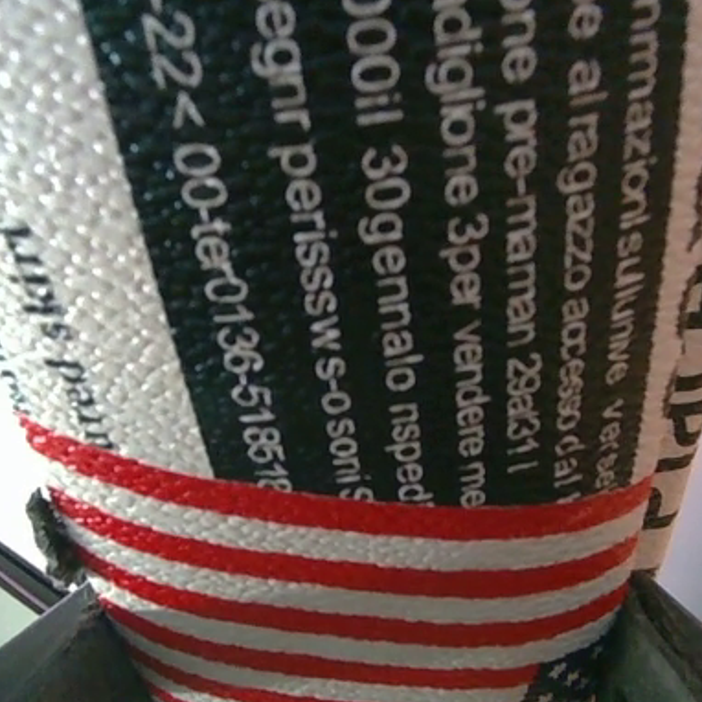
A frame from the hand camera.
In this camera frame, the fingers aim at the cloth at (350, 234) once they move up.
